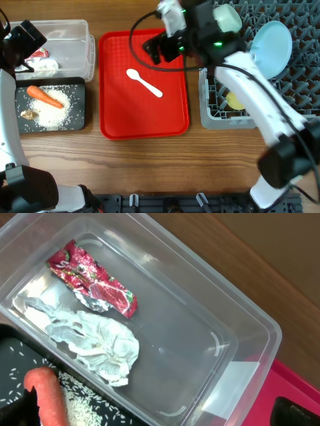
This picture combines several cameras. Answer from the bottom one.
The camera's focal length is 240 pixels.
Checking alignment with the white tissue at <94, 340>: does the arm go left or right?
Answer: Left
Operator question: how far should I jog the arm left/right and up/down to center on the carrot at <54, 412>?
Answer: Left by 11.8 centimeters; down by 14.5 centimeters
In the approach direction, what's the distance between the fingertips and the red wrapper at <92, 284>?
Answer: 26.2 centimeters
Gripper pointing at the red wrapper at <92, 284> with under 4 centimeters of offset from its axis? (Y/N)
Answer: N
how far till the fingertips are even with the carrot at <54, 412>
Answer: 13.7 centimeters
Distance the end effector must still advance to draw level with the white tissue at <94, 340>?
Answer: 19.8 centimeters
